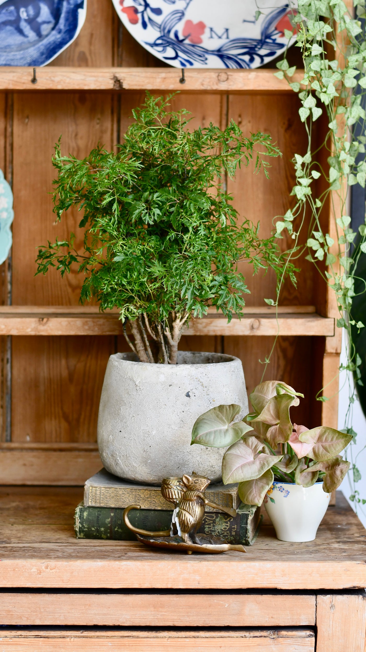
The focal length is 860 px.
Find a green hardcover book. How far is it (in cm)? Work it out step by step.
Position in the image: (163, 521)
Edge pixels: (75, 522), (260, 523)
Span in pixels = √((260 - 75)² + (523 - 522)²) = 185 px
Real span ≈ 21.5 cm
Depth = focal length × real span / span in pixels = 860 × 21.5 / 185 = 99.9 cm
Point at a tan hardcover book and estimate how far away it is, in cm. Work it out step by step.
Position in the image: (145, 493)
Edge pixels: (84, 491), (239, 499)
Span in pixels = √((239 - 84)² + (499 - 491)²) = 155 px
Real span ≈ 18.2 cm
Depth = focal length × real span / span in pixels = 860 × 18.2 / 155 = 101.0 cm
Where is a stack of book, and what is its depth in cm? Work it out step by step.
Position in the image: (157, 512)
Edge pixels: (77, 505), (260, 518)
Span in pixels = √((260 - 77)² + (518 - 505)²) = 183 px
Real span ≈ 21.4 cm
Depth = focal length × real span / span in pixels = 860 × 21.4 / 183 = 100.6 cm
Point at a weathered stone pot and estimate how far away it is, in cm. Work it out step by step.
Position in the image: (164, 414)
Edge pixels: (101, 458), (239, 360)
Span in pixels = √((239 - 101)² + (458 - 360)²) = 169 px
Real span ≈ 19.7 cm
Depth = focal length × real span / span in pixels = 860 × 19.7 / 169 = 100.2 cm
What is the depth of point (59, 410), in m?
1.269
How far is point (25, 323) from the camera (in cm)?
114.1
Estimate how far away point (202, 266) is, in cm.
97.7
